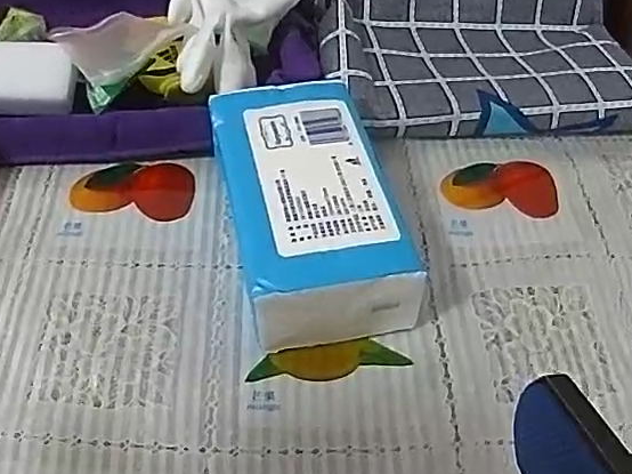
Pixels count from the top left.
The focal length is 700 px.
Does reaching the blue tissue pack with the camera take a longer move than reaching the white sponge block seen at 17,78?

no

Turn the image upside down: which of the blue tissue pack or the white sponge block seen at 17,78 would now appear lower?

the white sponge block

To drag the blue tissue pack away from the white sponge block seen at 17,78, should I pull it leftward in the picture?

no

To bring the white sponge block seen at 17,78 toward the blue tissue pack, should the gripper drag it leftward in the image?

no

